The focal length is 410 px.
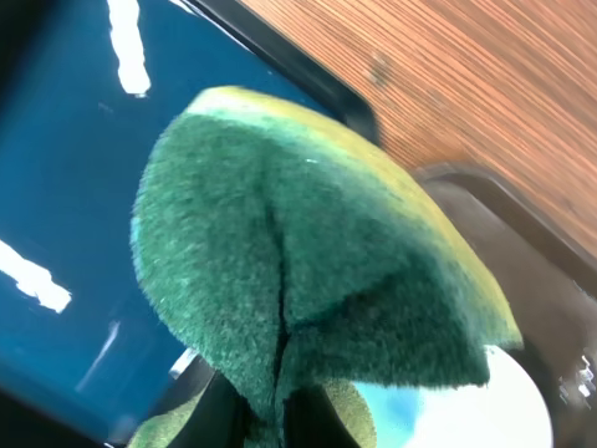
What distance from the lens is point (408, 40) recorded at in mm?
221

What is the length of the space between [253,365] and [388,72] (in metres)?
0.19

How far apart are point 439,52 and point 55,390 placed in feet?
0.99

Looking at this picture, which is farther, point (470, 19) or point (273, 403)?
point (470, 19)

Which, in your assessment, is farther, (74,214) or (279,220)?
(74,214)

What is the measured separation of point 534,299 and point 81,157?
281 millimetres

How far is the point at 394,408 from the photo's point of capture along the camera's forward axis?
26.3 cm

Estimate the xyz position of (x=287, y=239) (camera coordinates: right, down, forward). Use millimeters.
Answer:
(-2, 3, 79)

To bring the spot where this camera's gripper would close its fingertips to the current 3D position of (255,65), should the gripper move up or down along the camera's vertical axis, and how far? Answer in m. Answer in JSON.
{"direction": "up", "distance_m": 0.117}

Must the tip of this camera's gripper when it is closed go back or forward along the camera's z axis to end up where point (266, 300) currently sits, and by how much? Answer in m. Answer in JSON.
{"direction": "back", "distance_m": 0.019}

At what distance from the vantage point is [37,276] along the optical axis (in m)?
0.23

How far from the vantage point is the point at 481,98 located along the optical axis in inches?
9.14

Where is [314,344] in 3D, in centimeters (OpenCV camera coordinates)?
(0.3, 2.2, 7.4)

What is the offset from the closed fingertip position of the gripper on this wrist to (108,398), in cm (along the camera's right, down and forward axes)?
(-11.2, 7.7, 15.1)

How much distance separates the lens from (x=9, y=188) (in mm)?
212

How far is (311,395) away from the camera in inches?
2.72

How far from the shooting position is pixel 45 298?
0.23 meters

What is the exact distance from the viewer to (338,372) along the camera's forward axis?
0.238ft

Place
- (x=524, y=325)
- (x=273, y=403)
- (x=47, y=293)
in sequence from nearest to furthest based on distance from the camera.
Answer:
(x=273, y=403)
(x=47, y=293)
(x=524, y=325)

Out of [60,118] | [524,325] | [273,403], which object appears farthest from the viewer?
[524,325]

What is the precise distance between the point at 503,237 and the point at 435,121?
0.261 ft

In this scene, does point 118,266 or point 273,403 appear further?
point 118,266

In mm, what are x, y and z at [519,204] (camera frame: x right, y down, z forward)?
(126, -11, 241)

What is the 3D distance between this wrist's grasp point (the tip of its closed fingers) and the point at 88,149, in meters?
0.18

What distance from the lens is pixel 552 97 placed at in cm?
23.6

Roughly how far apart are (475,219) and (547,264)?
0.183ft

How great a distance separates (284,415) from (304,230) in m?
0.03
